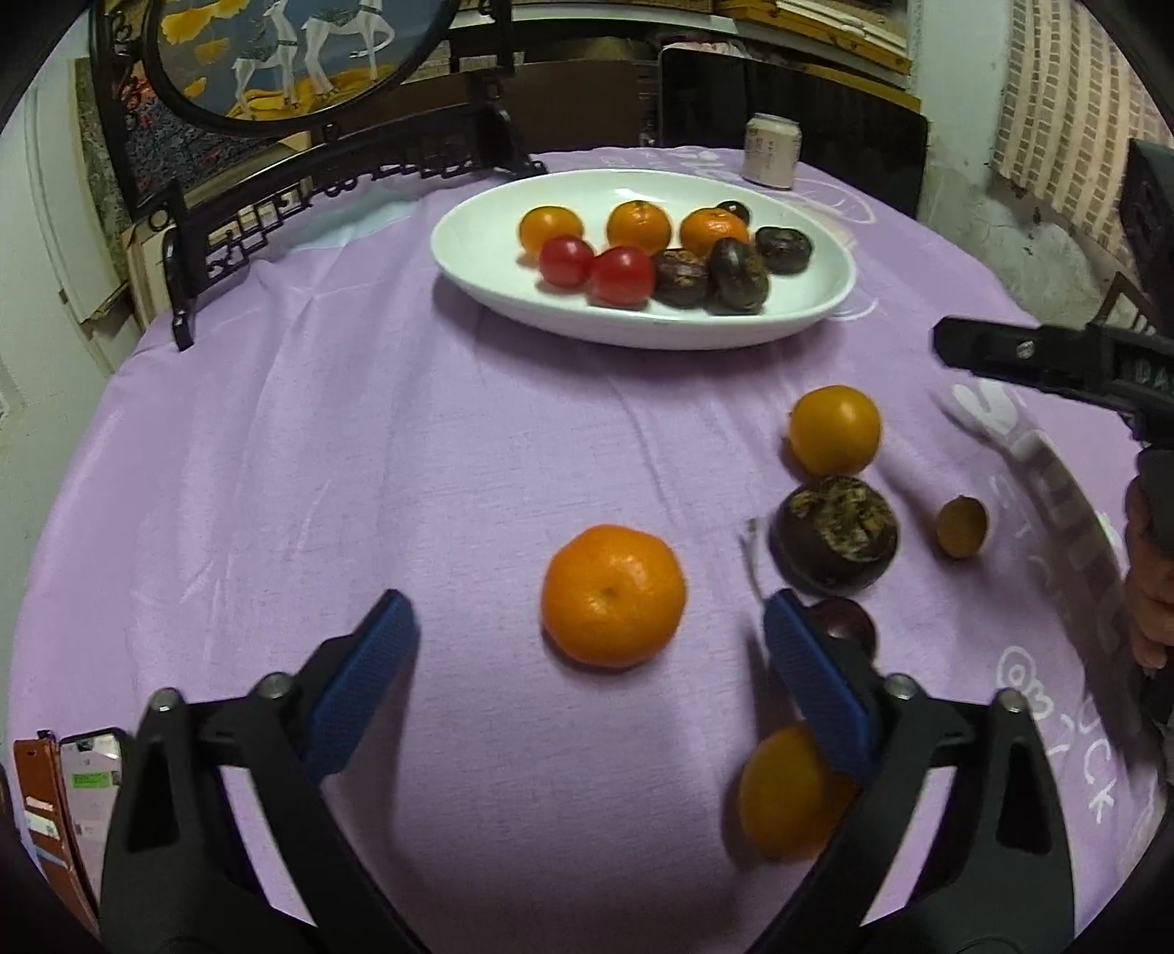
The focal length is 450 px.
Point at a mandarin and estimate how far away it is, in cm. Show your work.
Location: (613, 595)
Edge pixels: (543, 581), (682, 615)
Span in pixels = sqrt((682 - 543)^2 + (615 - 581)^2) = 143 px
True span: about 3.6 cm
Distance from the camera = focal length * true span / span in pixels = 450 * 3.6 / 143 = 11.3 cm
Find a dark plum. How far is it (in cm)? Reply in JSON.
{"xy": [844, 621], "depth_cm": 10.1}
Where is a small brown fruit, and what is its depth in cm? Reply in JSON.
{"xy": [962, 527], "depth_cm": 12.2}
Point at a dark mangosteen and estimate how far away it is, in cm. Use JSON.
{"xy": [837, 533], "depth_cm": 11.8}
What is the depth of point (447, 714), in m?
0.107
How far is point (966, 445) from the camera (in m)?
0.169
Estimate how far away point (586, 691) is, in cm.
11.3
